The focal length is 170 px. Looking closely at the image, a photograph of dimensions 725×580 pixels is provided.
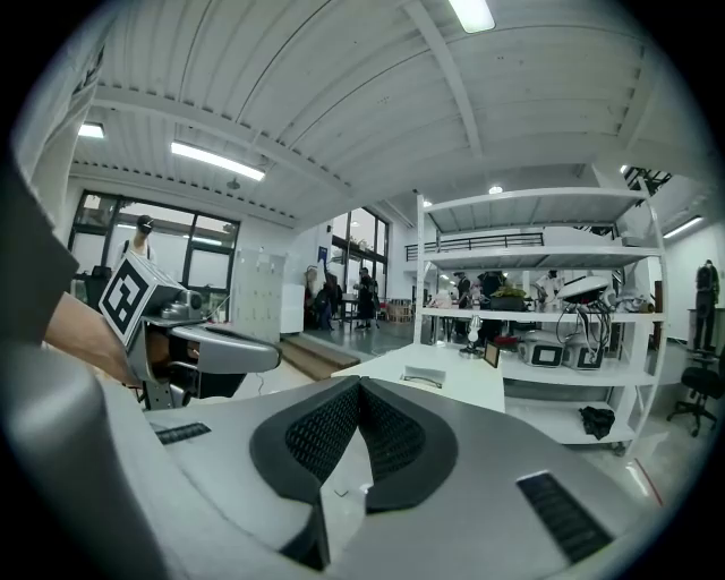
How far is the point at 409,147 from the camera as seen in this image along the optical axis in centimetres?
163.2

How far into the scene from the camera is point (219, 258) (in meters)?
2.861

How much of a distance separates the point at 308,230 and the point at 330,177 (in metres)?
2.097

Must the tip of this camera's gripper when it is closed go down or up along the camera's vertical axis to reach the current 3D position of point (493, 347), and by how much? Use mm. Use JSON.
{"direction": "down", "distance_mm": 239}

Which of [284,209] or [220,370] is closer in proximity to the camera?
[220,370]

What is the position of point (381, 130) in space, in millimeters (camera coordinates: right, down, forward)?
(201, -1704, 1438)

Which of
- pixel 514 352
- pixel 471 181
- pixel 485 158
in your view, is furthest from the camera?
pixel 471 181

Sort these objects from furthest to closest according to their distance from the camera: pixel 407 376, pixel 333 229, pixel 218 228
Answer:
pixel 333 229, pixel 218 228, pixel 407 376

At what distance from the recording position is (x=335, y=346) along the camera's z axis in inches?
107.48

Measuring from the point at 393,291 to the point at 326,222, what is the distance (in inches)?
127.68

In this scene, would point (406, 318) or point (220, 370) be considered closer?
point (220, 370)

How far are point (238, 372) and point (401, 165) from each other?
2.571 meters

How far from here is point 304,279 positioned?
3.999 metres

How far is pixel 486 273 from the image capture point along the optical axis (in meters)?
2.105

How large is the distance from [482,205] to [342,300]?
12.521 feet

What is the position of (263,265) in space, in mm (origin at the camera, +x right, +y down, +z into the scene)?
(-1853, -446, 2923)

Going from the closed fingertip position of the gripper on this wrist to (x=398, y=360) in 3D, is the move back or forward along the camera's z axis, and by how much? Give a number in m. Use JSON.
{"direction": "forward", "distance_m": 0.742}

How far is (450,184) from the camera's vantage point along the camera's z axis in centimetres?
354.0

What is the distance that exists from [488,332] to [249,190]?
14.686ft

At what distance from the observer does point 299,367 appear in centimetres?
219.8

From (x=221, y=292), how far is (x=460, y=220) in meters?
4.091

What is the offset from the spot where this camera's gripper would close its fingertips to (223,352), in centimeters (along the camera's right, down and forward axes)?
(-11.1, 0.1, 1.1)

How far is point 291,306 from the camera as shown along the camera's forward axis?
10.982 ft

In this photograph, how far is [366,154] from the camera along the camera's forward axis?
181.0 centimetres

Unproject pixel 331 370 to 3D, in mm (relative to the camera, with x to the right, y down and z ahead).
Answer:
(-409, 1073, 2102)

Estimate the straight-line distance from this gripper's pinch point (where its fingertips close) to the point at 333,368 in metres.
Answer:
2.327

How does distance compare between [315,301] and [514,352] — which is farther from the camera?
[315,301]
